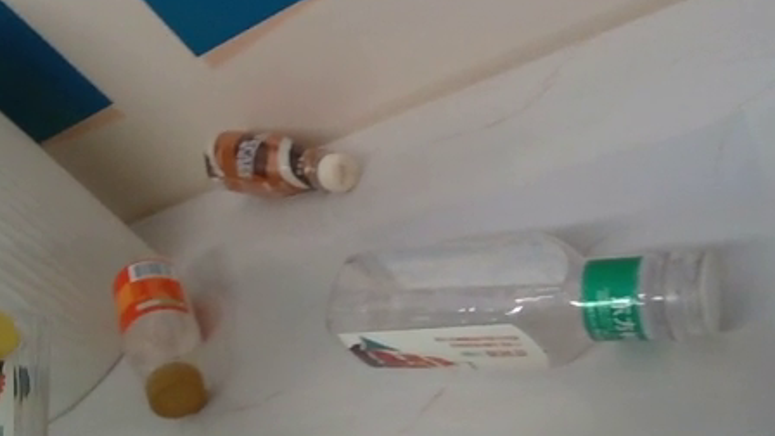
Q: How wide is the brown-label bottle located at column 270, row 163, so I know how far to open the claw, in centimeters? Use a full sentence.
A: The real width of the brown-label bottle located at column 270, row 163 is roughly 5.5 cm.
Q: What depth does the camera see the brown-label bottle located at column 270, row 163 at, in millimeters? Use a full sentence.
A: The brown-label bottle located at column 270, row 163 appears at a camera distance of 595 mm.
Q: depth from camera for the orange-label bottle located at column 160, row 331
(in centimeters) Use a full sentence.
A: Along the camera's viewing axis, the orange-label bottle located at column 160, row 331 is 52.4 cm out.
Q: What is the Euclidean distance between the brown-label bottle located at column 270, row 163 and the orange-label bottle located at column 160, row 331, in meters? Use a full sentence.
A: The brown-label bottle located at column 270, row 163 and the orange-label bottle located at column 160, row 331 are 0.172 m apart.
